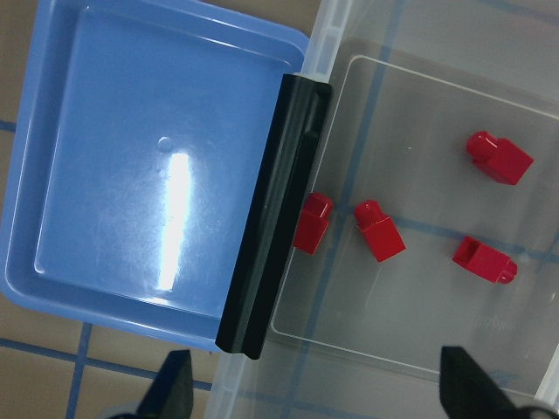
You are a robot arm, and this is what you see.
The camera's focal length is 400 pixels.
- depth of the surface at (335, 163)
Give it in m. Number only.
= 0.419
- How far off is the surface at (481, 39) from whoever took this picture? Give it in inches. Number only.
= 15.8
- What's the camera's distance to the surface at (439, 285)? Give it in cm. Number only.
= 44.4
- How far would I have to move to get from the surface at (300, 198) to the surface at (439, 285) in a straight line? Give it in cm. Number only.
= 27.5
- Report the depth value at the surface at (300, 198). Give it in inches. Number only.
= 9.5
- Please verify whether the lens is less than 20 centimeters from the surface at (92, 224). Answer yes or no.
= no
